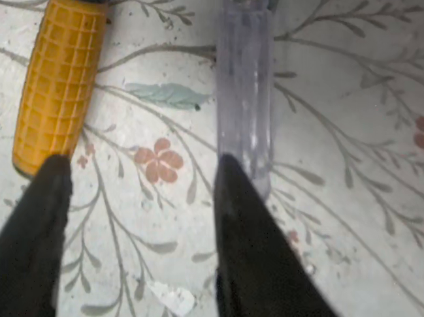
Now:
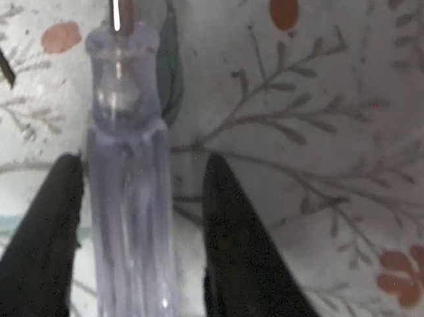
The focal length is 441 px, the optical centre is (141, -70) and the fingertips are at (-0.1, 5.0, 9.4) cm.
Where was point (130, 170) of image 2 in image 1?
[248, 36]
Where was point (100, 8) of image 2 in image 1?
out of view
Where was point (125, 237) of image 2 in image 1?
[243, 85]
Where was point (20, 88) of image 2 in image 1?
out of view
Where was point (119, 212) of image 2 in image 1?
[240, 66]
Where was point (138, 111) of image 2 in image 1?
out of view
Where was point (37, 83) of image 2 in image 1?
out of view
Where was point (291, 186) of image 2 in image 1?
[353, 67]
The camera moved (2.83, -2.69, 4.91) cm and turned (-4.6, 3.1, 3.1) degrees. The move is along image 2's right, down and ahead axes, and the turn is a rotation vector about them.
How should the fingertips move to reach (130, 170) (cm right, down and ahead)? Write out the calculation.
Same point in image 1: (248, 36)
Lens distortion: small
Corrected for the turn = (248, 36) rotated by (4.6, -3.1, -3.1) degrees = (226, -7)
Shift in y = -7 - 170 = -177 px
Pixels from centre = -7 - (-70) = 63 px
Depth = (focal length × move down - pixels from centre × move ahead) / shift = (441 × (-2.69) - 63 × 4.91) / (-177) = (-1186.29 - 309.33) / (-177) = -1495.62 / (-177) = 8.4 cm
Right of the camera ≈ -0.2 cm
Down from the camera ≈ 4.3 cm
Offset = (right, down, depth) - fingertips = (-0.2, 4.3, 8.4) - (-0.1, 5.0, 9.4) = (-0.1, -0.7, -1.0) cm
Would closing now pinch that exact spot? maybe
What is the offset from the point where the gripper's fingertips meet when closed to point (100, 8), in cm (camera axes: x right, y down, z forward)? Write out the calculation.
Same point in image 1: out of view, so can't triangulate
Depth ≈ 9.8 cm
Right of the camera = (x - centre x) × depth / focal length = (100 - 141) × 9.8 / 441 = -0.9 cm
Down from the camera = (y - centre y) × depth / focal length = (8 - (-70)) × 9.8 / 441 = 1.7 cm
Offset = (right, down, depth) - fingertips = (-0.9, 1.7, 9.8) - (-0.1, 5.0, 9.4) = (-0.8, -3.3, 0.4) cm
Would closing now pinch that exact spot? no
